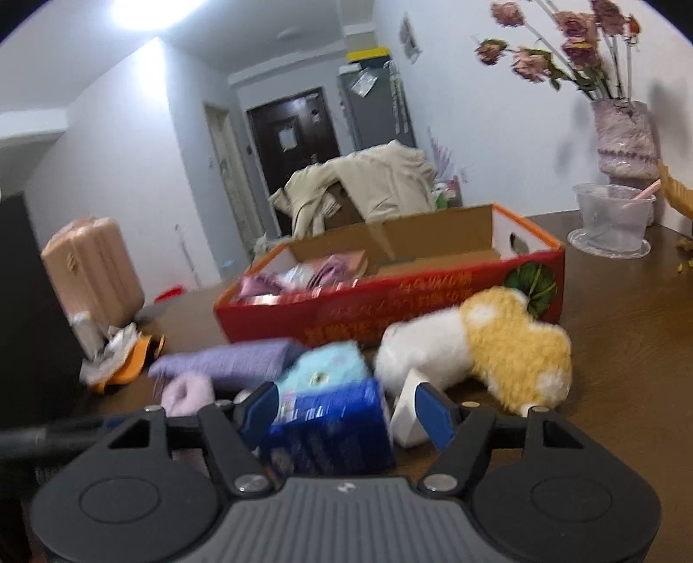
Find the distance between the spot at (467, 230) and the camera. Somewhere near 43.5 cm.
Find out if the spot at (105, 131) is farther than 500 cm from the camera
Return a boolean. False
Measure the straight-line distance from the spot at (185, 503) to the spot at (105, 131). The distance is about 351.0 cm.
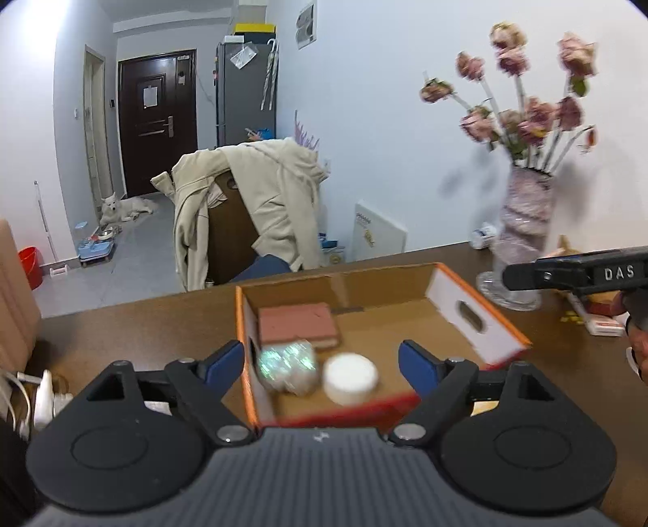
Find the distance between the spot at (312, 25) and the camera. Somewhere near 154.3 cm.
Find out if the spot at (403, 101) is farther than 200 cm from the camera
Return a boolean. False
Measure the straight-line distance from the spot at (284, 222) to the spot at (291, 365). The distance is about 75.8 cm.
